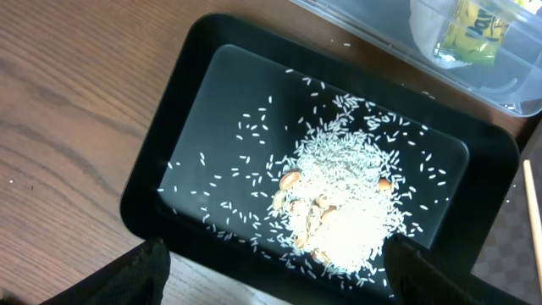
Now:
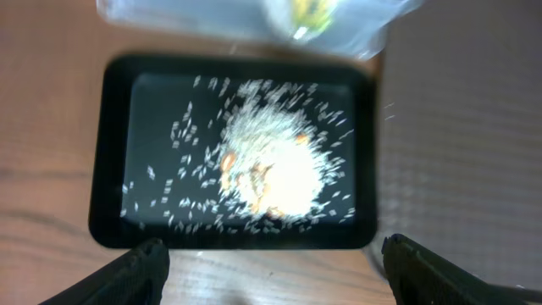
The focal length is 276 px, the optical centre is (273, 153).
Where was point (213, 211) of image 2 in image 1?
[253, 227]
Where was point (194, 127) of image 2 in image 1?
[265, 126]
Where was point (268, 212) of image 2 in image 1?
[312, 253]
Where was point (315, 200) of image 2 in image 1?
[369, 261]
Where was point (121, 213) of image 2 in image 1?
[158, 190]
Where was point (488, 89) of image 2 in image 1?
out of view
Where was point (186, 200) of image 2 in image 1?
[228, 204]
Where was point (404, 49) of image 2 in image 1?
out of view
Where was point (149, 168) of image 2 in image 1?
[201, 154]
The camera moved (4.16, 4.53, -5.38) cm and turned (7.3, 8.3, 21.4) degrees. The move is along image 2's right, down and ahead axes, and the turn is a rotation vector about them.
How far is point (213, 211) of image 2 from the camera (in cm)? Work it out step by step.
Match in image 1: (253, 227)
Lens distortion: small
With the camera's turn undone = (253, 227) rotated by (-7.3, -8.3, -21.4) degrees = (248, 277)
Parallax in y = 277 - 211 = 66 px
Pixels from centre = 277 - 153 = 124 px
Depth = (focal length * move down - pixels from centre * move ahead) / parallax = (276 * 4.53 - 124 * (-5.38)) / 66 = (1250.28 - (-667.12)) / 66 = 1917.4 / 66 = 29.1 cm
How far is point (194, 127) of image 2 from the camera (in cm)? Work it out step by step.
Match in image 1: (265, 126)
Lens distortion: small
With the camera's turn undone = (265, 126) rotated by (-7.3, -8.3, -21.4) degrees = (223, 173)
Parallax in y = 173 - 127 = 46 px
Pixels from centre = 173 - 153 = 20 px
Depth = (focal length * move down - pixels from centre * move ahead) / parallax = (276 * 4.53 - 20 * (-5.38)) / 46 = (1250.28 - (-107.6)) / 46 = 1357.88 / 46 = 29.5 cm
